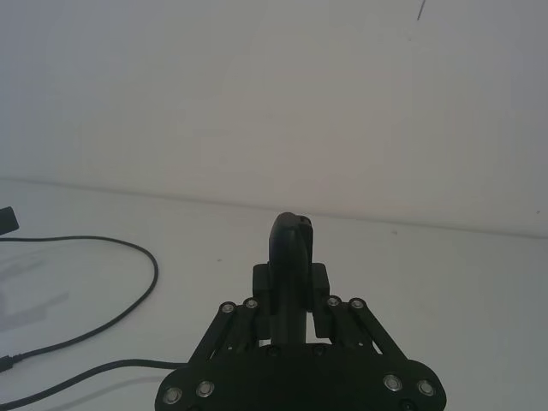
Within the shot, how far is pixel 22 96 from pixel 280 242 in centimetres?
55.4

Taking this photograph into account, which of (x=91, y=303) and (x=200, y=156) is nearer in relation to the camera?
(x=91, y=303)

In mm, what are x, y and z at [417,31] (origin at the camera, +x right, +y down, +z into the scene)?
(171, -211, 403)

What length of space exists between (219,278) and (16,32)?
0.442 m

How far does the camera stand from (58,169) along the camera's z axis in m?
0.562

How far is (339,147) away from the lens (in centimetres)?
49.3

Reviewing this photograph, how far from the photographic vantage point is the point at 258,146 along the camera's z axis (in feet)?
1.687

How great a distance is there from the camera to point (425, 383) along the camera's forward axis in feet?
0.318

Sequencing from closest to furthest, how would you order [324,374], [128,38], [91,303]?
1. [324,374]
2. [91,303]
3. [128,38]

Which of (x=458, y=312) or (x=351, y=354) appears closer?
(x=351, y=354)

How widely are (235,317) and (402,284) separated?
28.4 centimetres

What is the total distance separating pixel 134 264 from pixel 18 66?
35.6cm

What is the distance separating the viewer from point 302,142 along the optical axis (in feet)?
1.637

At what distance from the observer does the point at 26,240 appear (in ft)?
1.328

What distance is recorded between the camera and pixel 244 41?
441mm

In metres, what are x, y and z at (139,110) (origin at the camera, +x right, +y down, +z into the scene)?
(-0.204, -0.143, 0.504)

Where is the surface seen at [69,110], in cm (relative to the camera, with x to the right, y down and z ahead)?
(-31.5, -14.5, 51.0)

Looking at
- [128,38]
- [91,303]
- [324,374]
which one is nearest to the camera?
[324,374]

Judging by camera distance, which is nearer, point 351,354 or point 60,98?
point 351,354

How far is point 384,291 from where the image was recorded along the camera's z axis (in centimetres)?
36.3

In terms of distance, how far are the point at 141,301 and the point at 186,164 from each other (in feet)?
0.843

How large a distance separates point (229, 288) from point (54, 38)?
1.380 feet

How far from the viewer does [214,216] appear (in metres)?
0.473
